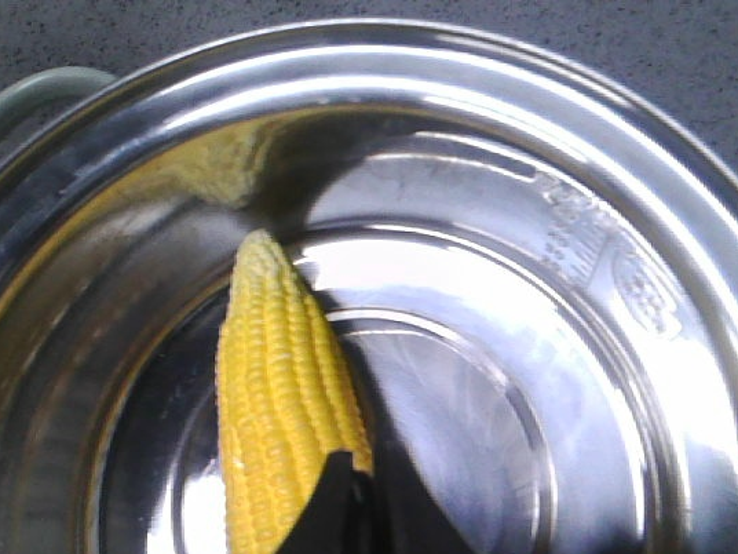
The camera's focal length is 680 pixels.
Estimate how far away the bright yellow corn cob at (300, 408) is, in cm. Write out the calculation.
True span ~ 3.8 cm
Edges: (220, 415), (355, 404)
Apparent span = sqrt((355 - 220)**2 + (415 - 404)**2) = 135 px
Depth = focal length * true span / apparent span = 680 * 3.8 / 135 = 19.1 cm
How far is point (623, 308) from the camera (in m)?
0.170
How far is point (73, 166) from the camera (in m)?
0.186
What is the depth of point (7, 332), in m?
0.195
